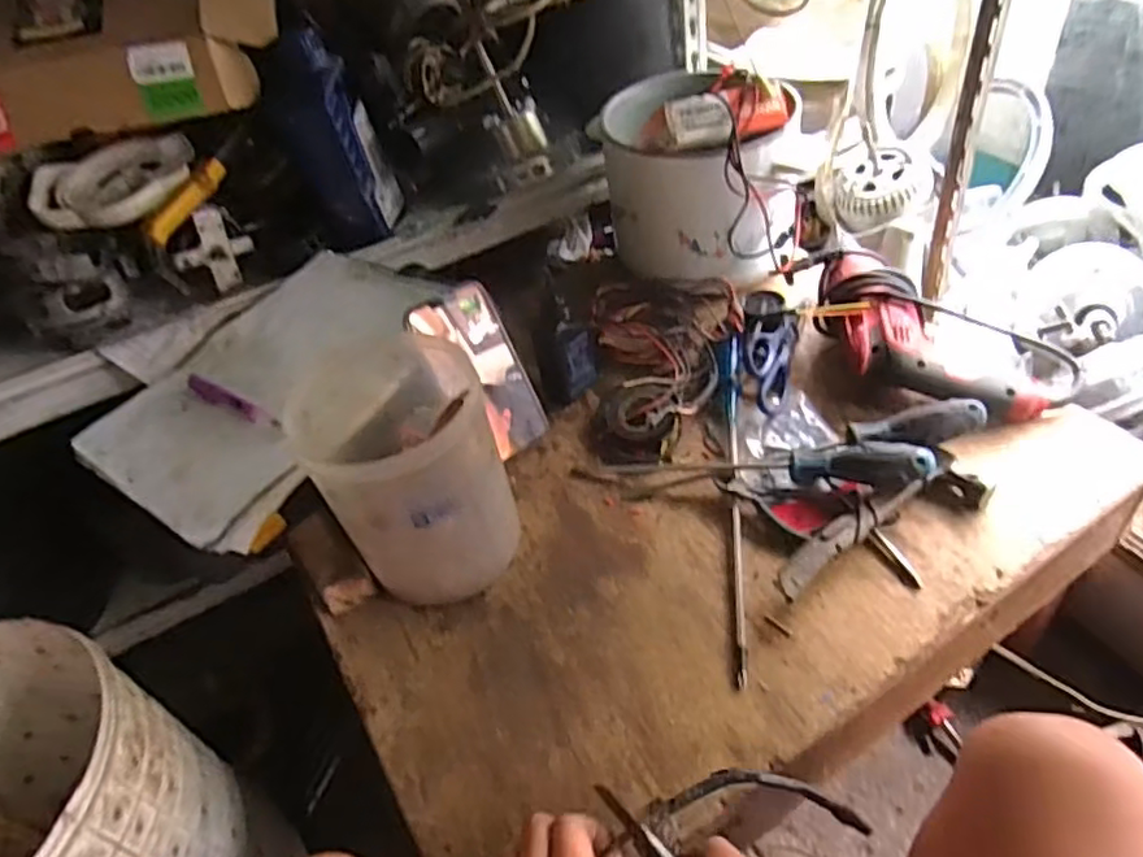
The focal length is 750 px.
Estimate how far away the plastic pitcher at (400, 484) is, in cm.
60.1
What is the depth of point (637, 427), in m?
0.697
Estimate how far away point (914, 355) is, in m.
0.681
